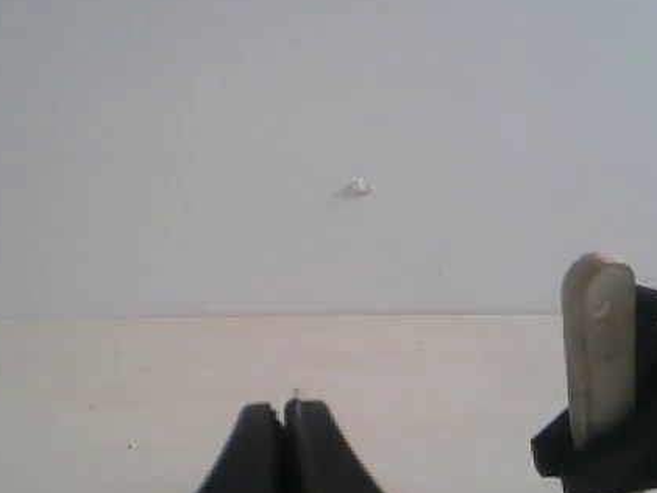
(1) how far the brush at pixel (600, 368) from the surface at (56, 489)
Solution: around 34.2 cm
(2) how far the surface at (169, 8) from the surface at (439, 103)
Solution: around 23.8 cm
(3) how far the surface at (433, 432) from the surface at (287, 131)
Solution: around 27.5 cm
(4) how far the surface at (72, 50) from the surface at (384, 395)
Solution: around 36.6 cm
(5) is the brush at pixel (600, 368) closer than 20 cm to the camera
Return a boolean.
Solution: false
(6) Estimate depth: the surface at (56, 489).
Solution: around 45.9 cm
